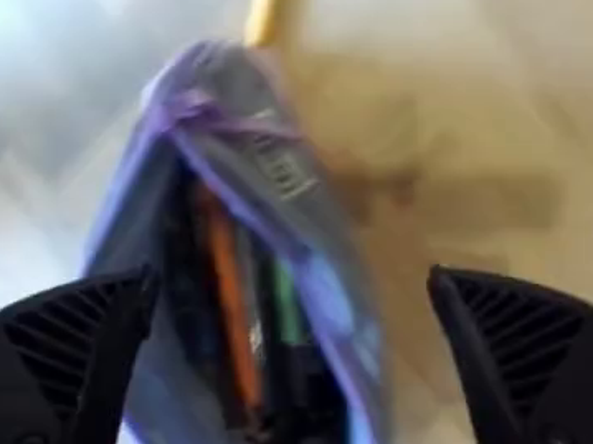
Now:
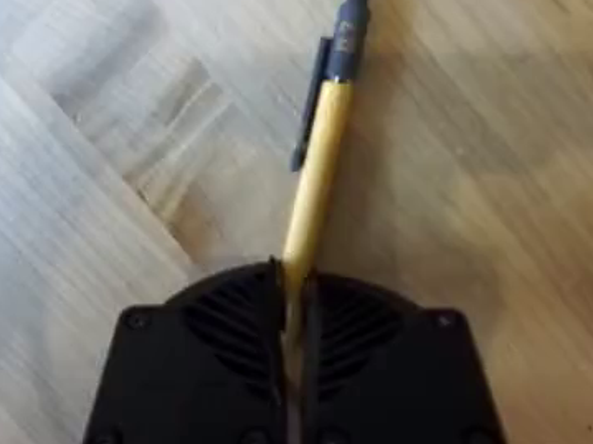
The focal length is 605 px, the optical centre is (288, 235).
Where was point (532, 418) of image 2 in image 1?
[427, 77]
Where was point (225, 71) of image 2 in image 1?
out of view
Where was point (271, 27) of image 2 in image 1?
out of view
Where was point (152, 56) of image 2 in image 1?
out of view
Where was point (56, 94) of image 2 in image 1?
out of view
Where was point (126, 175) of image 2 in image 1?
out of view
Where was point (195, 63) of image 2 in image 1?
out of view
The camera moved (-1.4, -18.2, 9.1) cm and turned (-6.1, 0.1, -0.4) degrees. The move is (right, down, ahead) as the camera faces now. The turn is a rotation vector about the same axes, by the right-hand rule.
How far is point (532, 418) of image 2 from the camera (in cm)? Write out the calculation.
Same point in image 1: (427, 77)
Lens distortion: small
Corrected for the turn = (427, 77) rotated by (6.1, -0.1, 0.4) degrees = (432, 7)
Parallax in y = 7 - 418 = -411 px
Pixels from centre = 7 - 235 = -228 px
Depth = (focal length × move down - pixels from centre × move ahead) / parallax = (605 × (-18.2) - (-228) × 9.1) / (-411) = (-11011 - (-2074.8)) / (-411) = -8936.2 / (-411) = 21.7 cm
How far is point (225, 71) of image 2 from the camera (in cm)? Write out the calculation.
Same point in image 1: out of view, so can't triangulate
Depth ≈ 19.9 cm
